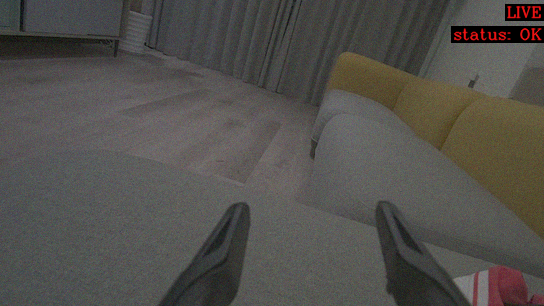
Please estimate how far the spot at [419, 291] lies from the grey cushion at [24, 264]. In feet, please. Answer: 0.9 ft
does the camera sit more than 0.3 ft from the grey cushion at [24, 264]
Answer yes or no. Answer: Yes
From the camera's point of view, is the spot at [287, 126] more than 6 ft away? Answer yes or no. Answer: Yes
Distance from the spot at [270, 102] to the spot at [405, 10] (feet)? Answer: 5.9 ft
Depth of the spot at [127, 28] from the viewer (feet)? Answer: 9.6 ft
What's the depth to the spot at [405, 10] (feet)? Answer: 10.9 ft
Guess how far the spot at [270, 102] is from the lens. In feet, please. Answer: 9.9 ft
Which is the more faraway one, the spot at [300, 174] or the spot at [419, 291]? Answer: The spot at [300, 174]
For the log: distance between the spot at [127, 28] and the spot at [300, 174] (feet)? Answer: 7.4 ft
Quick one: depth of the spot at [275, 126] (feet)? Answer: 7.5 ft
